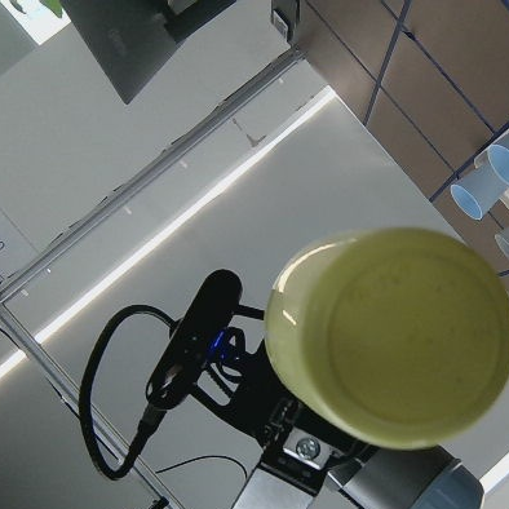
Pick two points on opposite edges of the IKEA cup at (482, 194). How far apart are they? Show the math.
Real size ≈ 6.9 cm
Edges: (465, 175), (493, 206)
Apparent size = √((493 - 465)² + (206 - 175)²) = 42 px
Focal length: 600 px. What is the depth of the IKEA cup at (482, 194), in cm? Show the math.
Depth = focal length · real size / apparent size = 600 · 6.9 / 42 = 98.6 cm
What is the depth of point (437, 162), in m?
1.23
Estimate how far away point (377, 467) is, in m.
0.42
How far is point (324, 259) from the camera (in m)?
0.22
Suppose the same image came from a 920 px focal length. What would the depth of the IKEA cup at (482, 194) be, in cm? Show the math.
Depth = focal length · real size / apparent size = 920 · 6.9 / 42 = 151.1 cm
